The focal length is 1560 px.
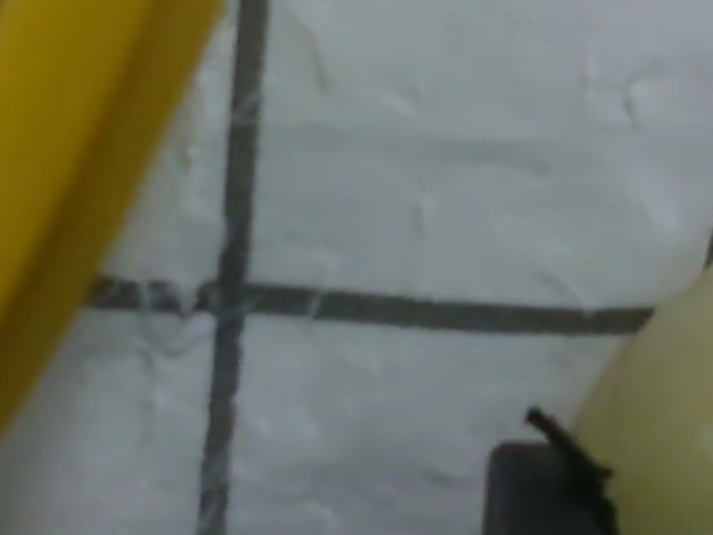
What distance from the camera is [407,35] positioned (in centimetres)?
12.7

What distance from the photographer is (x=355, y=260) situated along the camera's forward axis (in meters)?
0.130

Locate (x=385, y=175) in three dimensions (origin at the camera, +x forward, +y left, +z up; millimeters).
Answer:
(129, -2, 8)

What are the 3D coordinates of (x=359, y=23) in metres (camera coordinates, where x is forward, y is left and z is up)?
(0.126, 0.000, 0.020)

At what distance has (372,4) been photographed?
126 millimetres

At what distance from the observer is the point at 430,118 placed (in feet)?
0.421

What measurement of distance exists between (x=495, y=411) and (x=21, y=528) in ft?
0.134

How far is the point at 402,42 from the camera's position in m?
0.127

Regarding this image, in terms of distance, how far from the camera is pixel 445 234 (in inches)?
5.12

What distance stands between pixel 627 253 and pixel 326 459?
30 millimetres

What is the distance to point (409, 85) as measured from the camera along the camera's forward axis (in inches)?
5.03

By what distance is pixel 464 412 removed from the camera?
133 mm

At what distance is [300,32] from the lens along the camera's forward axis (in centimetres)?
12.6

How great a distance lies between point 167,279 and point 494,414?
0.030m

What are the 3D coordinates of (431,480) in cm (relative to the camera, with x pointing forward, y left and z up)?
(13.3, -0.6, -1.8)

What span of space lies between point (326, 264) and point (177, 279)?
0.012 m
